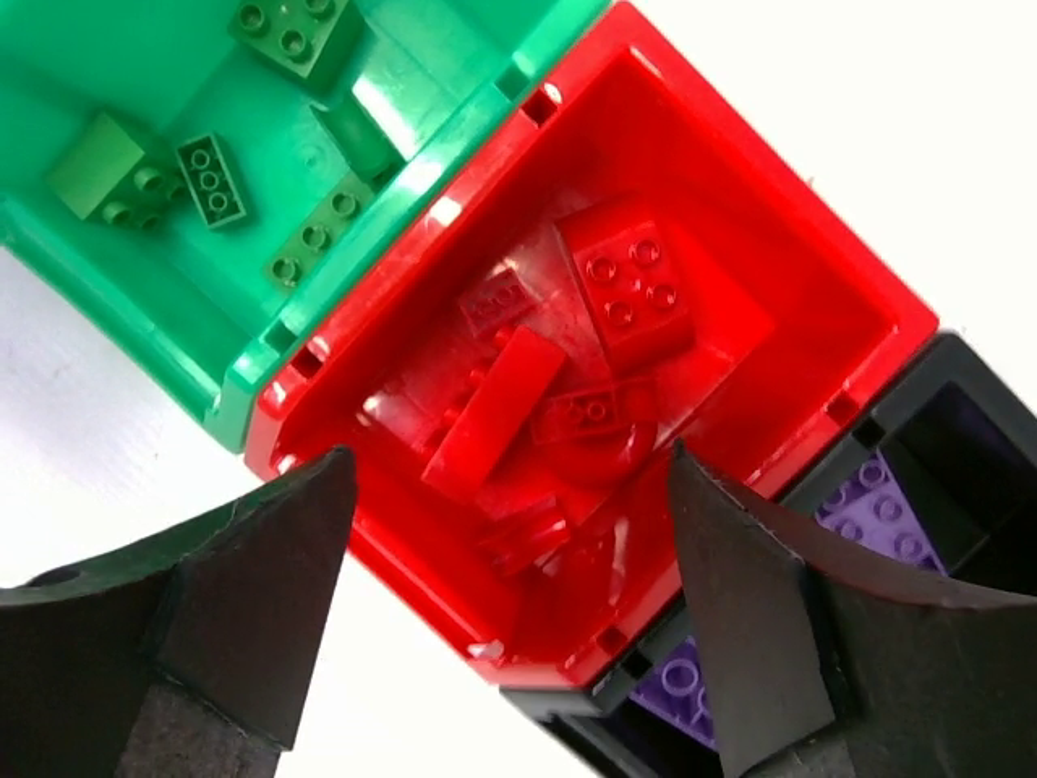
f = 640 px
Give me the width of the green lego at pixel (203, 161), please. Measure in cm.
1.6 cm

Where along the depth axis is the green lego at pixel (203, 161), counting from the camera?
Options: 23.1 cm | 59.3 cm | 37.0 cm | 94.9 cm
23.1 cm

